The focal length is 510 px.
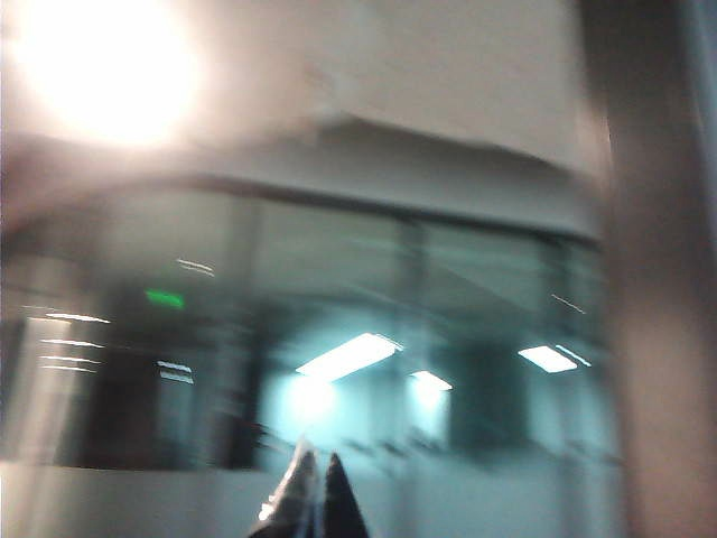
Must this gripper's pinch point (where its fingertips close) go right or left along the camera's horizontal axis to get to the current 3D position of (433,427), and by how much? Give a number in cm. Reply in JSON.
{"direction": "right", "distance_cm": 35.3}

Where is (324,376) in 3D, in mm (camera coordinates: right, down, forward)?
(-234, 566, 2722)

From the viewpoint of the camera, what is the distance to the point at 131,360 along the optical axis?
2.546 m

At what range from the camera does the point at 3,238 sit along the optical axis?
269.6 cm

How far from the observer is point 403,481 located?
251.8 centimetres

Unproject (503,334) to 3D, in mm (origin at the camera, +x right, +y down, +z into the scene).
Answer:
(809, 383, 3036)

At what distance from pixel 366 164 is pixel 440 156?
0.414 meters

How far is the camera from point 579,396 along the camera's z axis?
9.751 ft

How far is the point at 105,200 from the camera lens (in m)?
2.626

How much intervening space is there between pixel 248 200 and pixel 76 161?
2.758 ft

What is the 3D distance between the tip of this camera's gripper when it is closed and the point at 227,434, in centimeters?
256.3

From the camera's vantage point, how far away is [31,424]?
2293 mm

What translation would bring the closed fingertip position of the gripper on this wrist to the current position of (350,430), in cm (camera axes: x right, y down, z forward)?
(-8.2, 78.2, 250.5)

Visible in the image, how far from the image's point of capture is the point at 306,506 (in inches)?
3.23

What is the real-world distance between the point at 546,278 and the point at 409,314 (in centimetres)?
90.5

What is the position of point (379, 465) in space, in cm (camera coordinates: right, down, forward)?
(5.6, 97.2, 253.6)

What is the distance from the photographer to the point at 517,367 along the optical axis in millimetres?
2984

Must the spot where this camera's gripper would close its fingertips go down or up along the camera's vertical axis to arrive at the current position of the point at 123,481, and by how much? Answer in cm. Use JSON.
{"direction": "down", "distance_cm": 88.7}

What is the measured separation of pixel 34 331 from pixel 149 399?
67.3 cm

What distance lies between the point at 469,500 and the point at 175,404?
1.525 m

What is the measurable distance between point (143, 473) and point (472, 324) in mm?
1867

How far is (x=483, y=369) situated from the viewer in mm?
2936
